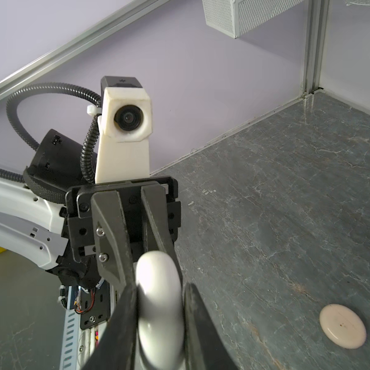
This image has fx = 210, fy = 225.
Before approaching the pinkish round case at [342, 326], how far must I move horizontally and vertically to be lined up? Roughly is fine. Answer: 26 centimeters to the right, 21 centimeters down
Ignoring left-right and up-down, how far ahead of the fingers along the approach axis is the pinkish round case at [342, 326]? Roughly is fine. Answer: 11 centimeters
